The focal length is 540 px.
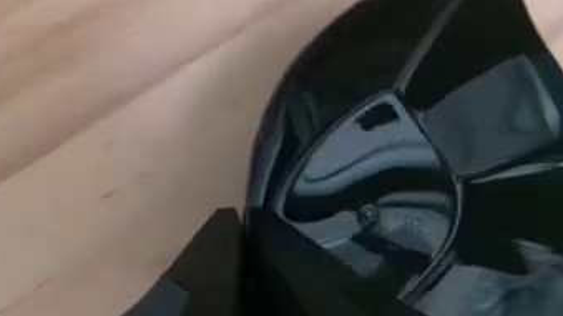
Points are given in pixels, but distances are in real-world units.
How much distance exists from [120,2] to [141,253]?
0.165ft

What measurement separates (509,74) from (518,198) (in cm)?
2.5

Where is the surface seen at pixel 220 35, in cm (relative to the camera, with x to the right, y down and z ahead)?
(-1.3, -2.5, 10.9)

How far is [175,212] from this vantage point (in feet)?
0.360

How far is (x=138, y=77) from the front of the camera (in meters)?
0.102

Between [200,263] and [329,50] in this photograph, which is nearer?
[200,263]

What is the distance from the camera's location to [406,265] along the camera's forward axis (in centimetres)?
10.7

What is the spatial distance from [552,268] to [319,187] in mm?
53

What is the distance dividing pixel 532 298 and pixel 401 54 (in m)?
0.057

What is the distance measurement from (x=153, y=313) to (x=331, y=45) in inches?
2.36

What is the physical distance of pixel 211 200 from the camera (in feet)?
0.371

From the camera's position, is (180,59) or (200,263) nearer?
(200,263)

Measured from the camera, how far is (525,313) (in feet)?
0.385

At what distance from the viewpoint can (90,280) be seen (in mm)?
103

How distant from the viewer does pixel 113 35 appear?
99mm

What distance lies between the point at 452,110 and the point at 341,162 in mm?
24

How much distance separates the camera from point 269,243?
0.087 m

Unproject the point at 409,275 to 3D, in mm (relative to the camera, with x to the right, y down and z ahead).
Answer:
(24, 22, 108)

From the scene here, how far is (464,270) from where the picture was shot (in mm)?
111

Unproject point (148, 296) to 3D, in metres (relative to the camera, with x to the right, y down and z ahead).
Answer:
(-0.017, 0.018, 0.067)
